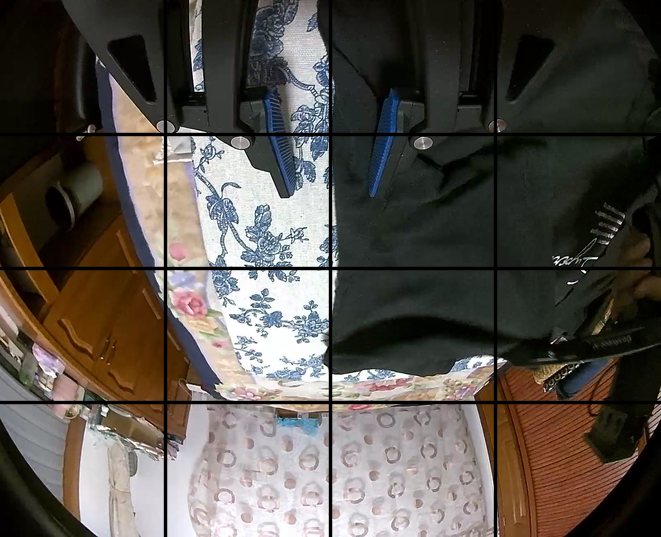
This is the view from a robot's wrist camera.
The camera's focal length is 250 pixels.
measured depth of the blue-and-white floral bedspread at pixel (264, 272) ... 15.6 cm.
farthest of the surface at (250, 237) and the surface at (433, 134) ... The surface at (250, 237).
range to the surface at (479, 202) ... 11.7 cm.
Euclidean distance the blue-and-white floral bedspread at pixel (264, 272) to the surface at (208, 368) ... 89.1 cm.
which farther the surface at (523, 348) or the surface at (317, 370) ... The surface at (317, 370).
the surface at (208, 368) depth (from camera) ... 82.1 cm.
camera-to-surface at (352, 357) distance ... 19.3 cm.
